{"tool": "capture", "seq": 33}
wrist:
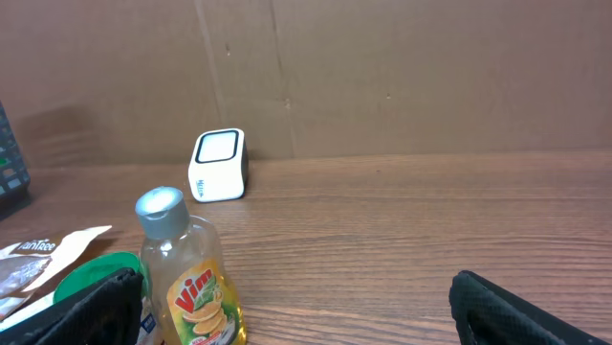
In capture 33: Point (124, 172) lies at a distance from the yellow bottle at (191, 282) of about 0.58 m.
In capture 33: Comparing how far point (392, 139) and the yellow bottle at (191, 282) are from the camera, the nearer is the yellow bottle at (191, 282).
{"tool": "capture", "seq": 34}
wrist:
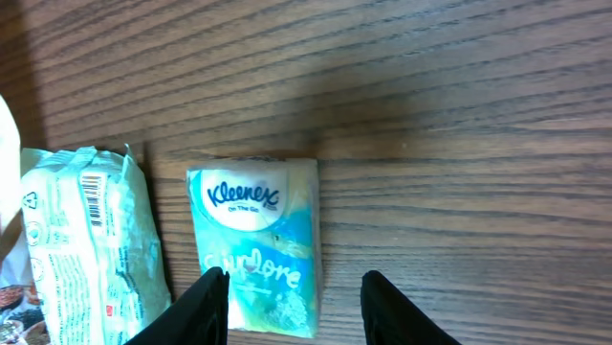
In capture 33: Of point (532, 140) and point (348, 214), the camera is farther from point (532, 140).
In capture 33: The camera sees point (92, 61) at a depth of 0.66 m.
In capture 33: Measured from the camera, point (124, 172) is 0.70 m away.
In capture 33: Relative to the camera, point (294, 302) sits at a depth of 0.32 m.
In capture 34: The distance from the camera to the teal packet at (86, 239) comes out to 0.15 m.
